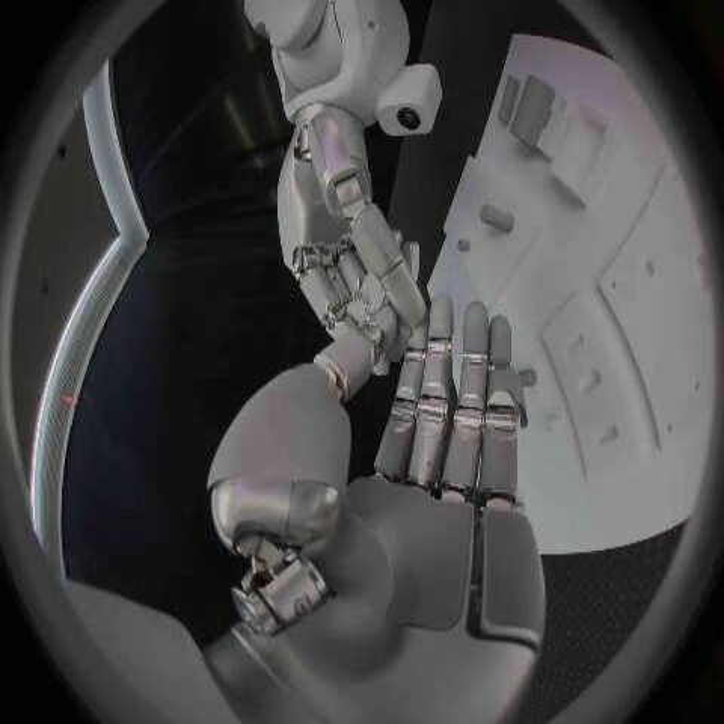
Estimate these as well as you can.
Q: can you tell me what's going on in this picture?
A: a wrist camera view shows a grey robot hand with its fingers extended, another robot hand close by, and a pale board with some grey pieces on it.
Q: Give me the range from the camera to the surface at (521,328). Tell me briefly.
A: About 6.9 in from the camera.
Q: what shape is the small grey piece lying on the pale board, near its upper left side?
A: a short cylinder
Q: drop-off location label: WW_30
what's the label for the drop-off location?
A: WW_30
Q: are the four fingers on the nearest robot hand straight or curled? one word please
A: straight
